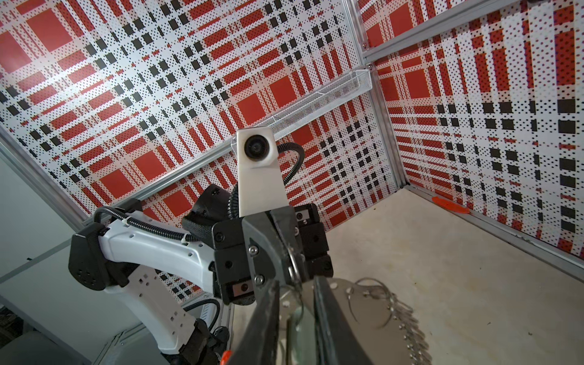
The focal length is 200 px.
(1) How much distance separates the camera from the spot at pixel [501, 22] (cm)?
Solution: 33.6 cm
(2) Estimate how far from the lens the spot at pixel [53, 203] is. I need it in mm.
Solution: 610 mm
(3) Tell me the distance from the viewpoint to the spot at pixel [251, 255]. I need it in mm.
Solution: 149 mm
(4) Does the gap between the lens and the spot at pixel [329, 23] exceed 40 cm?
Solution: yes
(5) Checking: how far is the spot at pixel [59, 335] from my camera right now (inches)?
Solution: 30.8 in
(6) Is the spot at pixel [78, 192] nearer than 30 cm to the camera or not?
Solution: no
